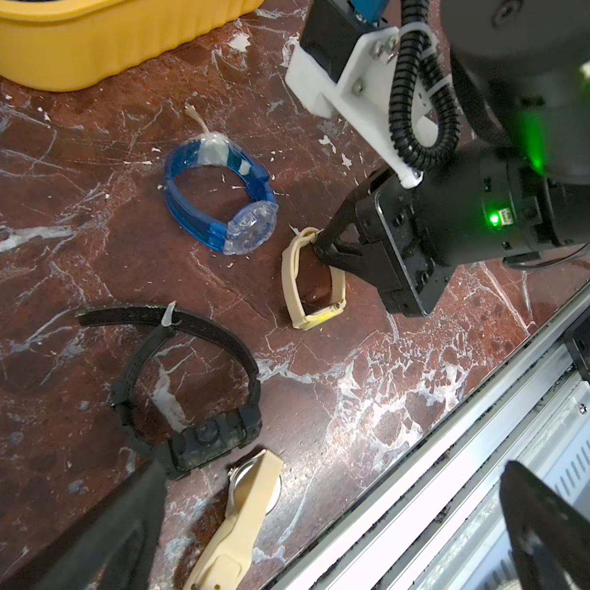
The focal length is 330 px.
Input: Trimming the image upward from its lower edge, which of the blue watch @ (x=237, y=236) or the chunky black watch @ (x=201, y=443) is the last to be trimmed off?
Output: The blue watch.
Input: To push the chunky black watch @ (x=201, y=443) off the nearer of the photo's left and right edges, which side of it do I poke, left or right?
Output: Right.
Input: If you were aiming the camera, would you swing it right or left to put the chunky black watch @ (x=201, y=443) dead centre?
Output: Left.
